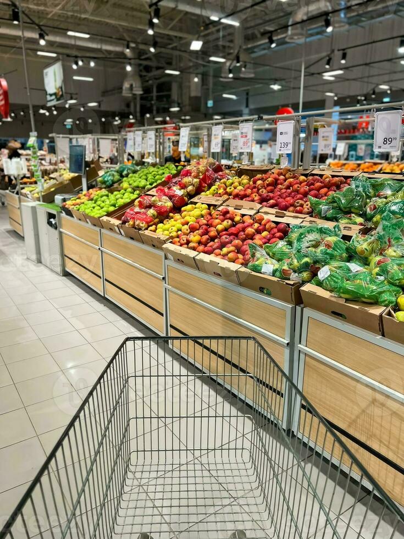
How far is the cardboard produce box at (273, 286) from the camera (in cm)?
235.2
